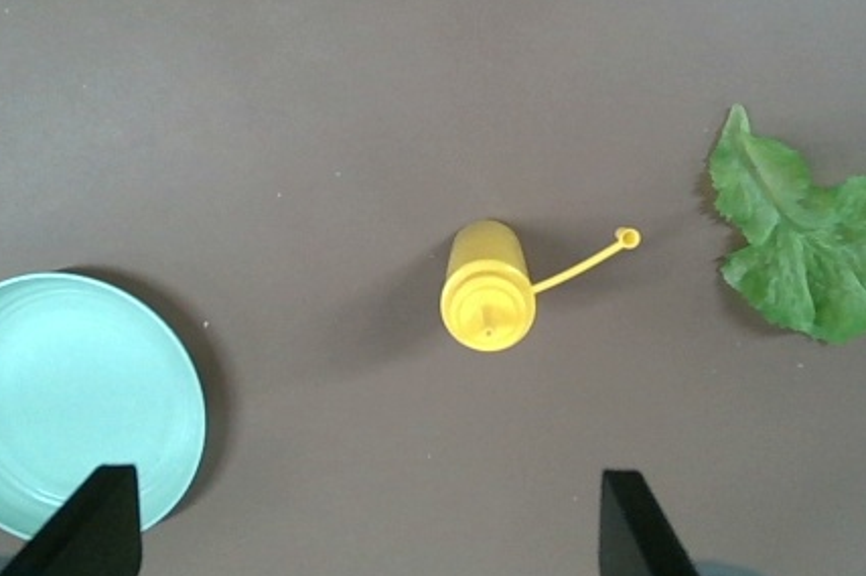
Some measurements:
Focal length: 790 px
If the gripper pulled the leaf sideways toward itself, which way would the leaf slide, right or left, from the camera's view? -> Left
For a person facing the camera, which one is on their right, the leaf or the yellow squeeze bottle at (489,295)? -> The yellow squeeze bottle
